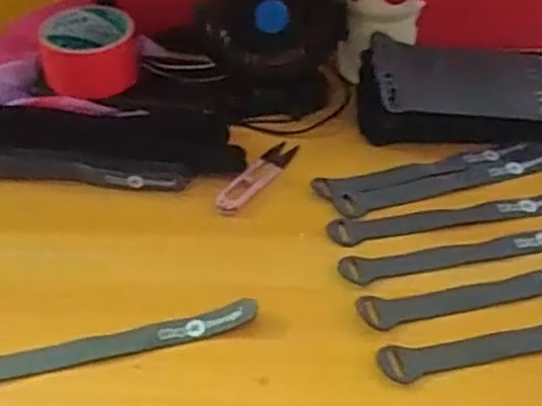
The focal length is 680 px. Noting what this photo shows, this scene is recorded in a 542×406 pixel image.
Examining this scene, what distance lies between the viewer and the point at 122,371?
435 mm

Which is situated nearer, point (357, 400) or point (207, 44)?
point (357, 400)

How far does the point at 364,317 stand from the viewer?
45.0cm

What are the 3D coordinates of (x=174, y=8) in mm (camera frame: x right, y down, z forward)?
(-98, -197, 686)

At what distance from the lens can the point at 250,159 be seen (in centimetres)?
57.0

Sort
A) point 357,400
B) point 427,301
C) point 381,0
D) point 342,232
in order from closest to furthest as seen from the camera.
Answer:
point 357,400, point 427,301, point 342,232, point 381,0

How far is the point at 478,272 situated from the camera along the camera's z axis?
487mm

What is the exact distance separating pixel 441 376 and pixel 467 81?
309 mm

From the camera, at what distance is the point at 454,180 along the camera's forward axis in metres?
0.556

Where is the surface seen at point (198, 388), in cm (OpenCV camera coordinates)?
(-4.5, 11.5, 42.3)

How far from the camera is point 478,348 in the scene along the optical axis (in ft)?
1.454

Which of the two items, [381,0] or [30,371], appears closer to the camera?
[30,371]

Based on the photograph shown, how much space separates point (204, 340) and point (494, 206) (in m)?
0.250

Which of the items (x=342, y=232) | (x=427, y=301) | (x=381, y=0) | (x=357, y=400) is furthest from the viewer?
(x=381, y=0)

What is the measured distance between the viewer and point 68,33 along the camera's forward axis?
2.107 feet

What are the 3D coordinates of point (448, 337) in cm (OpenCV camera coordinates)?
(11.5, 8.7, 44.5)

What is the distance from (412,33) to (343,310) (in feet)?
0.991

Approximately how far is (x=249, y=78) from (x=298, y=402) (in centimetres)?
31.9

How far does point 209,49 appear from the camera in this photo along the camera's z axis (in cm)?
61.9

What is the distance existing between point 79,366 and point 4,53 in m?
0.382

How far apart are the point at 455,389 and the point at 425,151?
229 mm

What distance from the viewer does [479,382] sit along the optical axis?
16.77 inches

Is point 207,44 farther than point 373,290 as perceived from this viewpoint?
Yes
